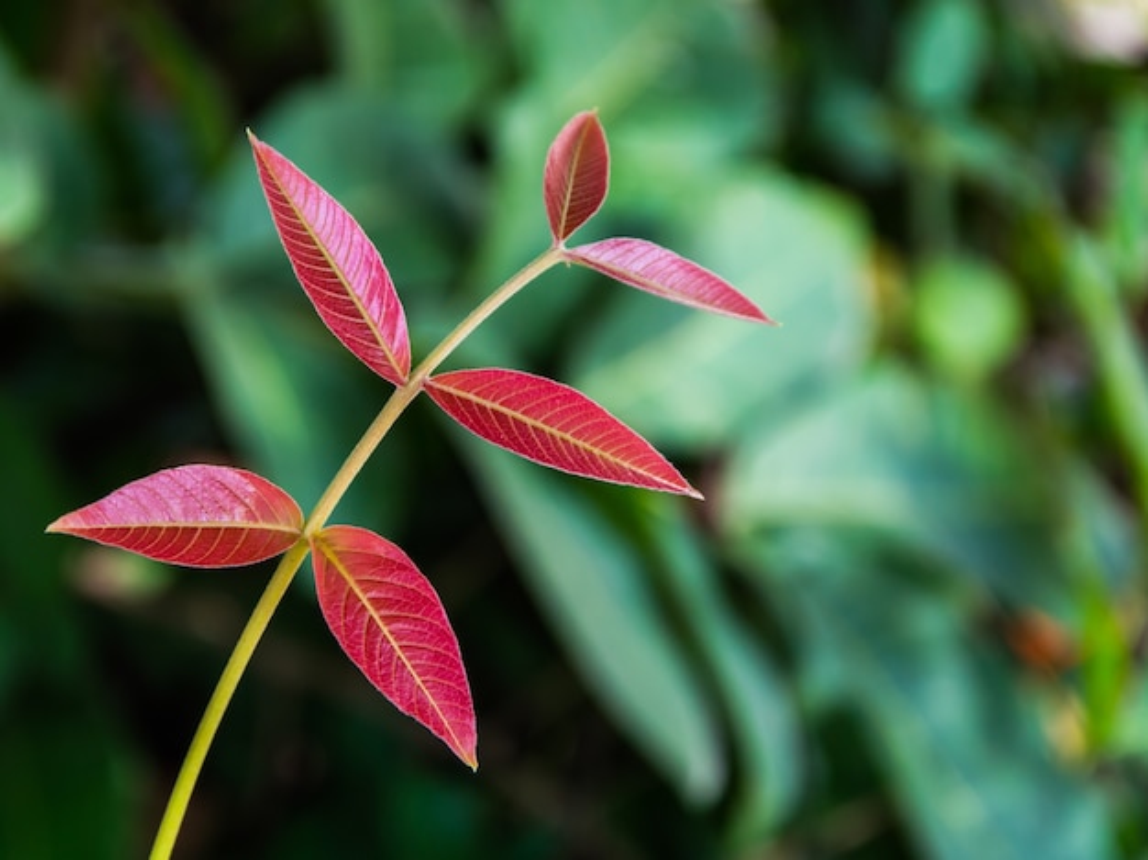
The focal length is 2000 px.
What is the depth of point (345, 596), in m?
0.28
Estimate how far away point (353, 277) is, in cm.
28.2
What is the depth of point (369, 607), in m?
0.28
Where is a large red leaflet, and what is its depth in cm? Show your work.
Position in the image: (554, 428)
Opposite edges: (430, 380), (697, 494)
Size in pixels = √((697 − 430)² + (494 − 380)²) = 290 px
True size ≈ 4.0 cm
Distance = focal length × true size ÷ size in pixels = 2000 × 4.0 ÷ 290 = 27.6 cm
